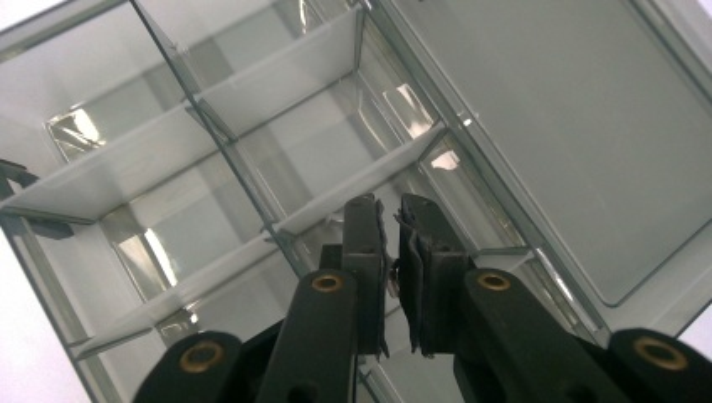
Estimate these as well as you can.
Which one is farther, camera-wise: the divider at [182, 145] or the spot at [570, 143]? The spot at [570, 143]
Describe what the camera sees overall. A black two-fingered gripper is held over a clear plastic organizer divided into several rectangular compartments. To the right is a larger, flat, greyish section, and bright white shows at the corners of the view.
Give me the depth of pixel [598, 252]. 14.9 cm
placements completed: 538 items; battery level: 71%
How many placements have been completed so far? 538 items have been placed so far.
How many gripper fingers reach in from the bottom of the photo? Two fingers
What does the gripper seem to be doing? It seems to be picking from or placing something into a compartment of the clear organizer.
